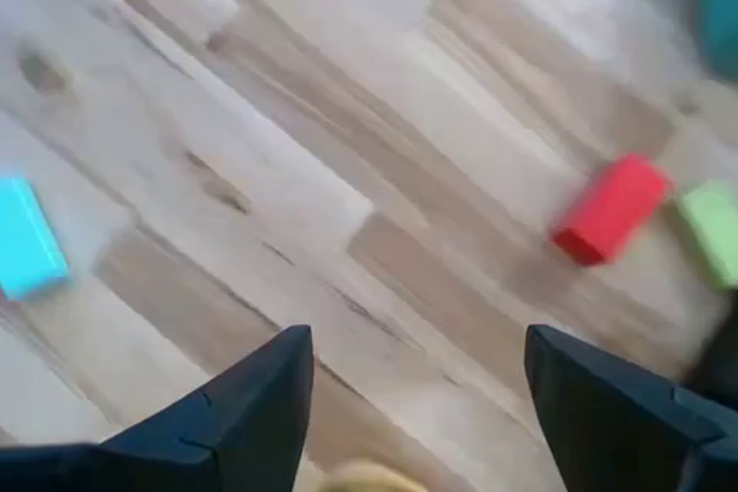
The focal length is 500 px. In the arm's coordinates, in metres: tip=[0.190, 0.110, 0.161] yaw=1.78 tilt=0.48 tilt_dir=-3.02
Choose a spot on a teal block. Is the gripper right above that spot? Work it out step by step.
Teal block: at (5, 214)
Spot straight below the gripper: (382, 329)
Offset right in the picture ≈ -0.205 m
Offset up in the picture ≈ 0.060 m
Picture right, in the arm's axes = (cos(yaw), sin(yaw)) = (cos(1.78), sin(1.78)) = (-0.208, 0.978)
Picture up, in the arm's axes = (-sin(yaw), cos(yaw)) = (-0.978, -0.208)
Move = offset right × picture right + offset up × picture up = -0.205 × (-0.208, 0.978) + 0.060 × (-0.978, -0.208) = (-0.016, -0.213) m
Goal = tip + move = (0.190, 0.110) + (-0.016, -0.213) = (0.174, -0.103) m
Distance to move = √((-0.016)² + (-0.213)²) = 0.214 m
Lined up (within 0.02 m)? 0.214 ≥ 0.02, so no
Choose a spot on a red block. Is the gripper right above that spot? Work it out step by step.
Red block: at (620, 202)
Spot straight below the gripper: (382, 329)
Offset right in the picture ≈ 0.128 m
Offset up in the picture ≈ 0.070 m
Picture right, in the arm's axes = (cos(yaw), sin(yaw)) = (cos(1.78), sin(1.78)) = (-0.208, 0.978)
Picture up, in the arm's axes = (-sin(yaw), cos(yaw)) = (-0.978, -0.208)
Move = offset right × picture right + offset up × picture up = 0.128 × (-0.208, 0.978) + 0.070 × (-0.978, -0.208) = (-0.095, 0.111) m
Goal = tip + move = (0.190, 0.110) + (-0.095, 0.111) = (0.095, 0.221) m
Distance to move = √((-0.095)² + 0.111²) = 0.146 m
Lined up (within 0.02 m)? 0.146 ≥ 0.02, so no
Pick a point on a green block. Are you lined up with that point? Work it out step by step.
Green block: at (732, 249)
Spot straight below the gripper: (382, 329)
Offset right in the picture ≈ 0.202 m
Offset up in the picture ≈ 0.046 m
Picture right, in the arm's axes = (cos(yaw), sin(yaw)) = (cos(1.78), sin(1.78)) = (-0.208, 0.978)
Picture up, in the arm's axes = (-sin(yaw), cos(yaw)) = (-0.978, -0.208)
Move = offset right × picture right + offset up × picture up = 0.202 × (-0.208, 0.978) + 0.046 × (-0.978, -0.208) = (-0.087, 0.188) m
Goal = tip + move = (0.190, 0.110) + (-0.087, 0.188) = (0.103, 0.298) m
Distance to move = √((-0.087)² + 0.188²) = 0.207 m
Lined up (within 0.02 m)? 0.207 ≥ 0.02, so no
